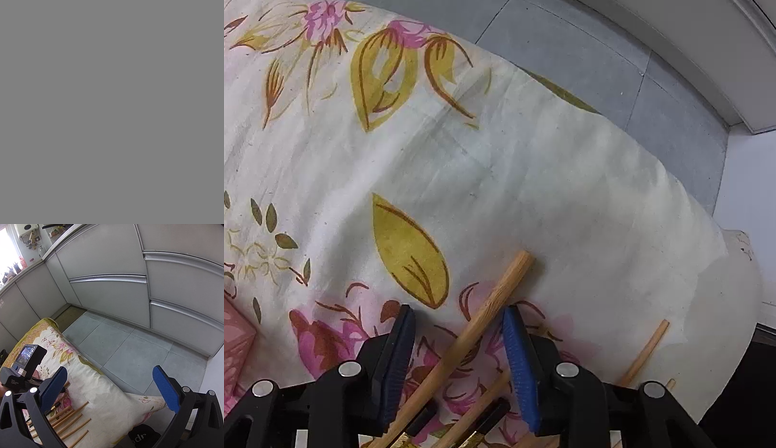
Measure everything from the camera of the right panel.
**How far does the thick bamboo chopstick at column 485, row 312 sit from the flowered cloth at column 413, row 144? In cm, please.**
7.7 cm

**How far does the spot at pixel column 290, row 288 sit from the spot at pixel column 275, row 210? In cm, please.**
3.8 cm

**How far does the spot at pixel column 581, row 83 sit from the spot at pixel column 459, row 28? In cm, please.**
23.2 cm

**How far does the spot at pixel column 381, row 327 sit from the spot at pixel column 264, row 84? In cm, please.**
13.9 cm

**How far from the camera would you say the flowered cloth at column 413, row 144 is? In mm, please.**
116 mm

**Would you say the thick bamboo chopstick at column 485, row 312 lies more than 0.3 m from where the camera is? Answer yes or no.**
no

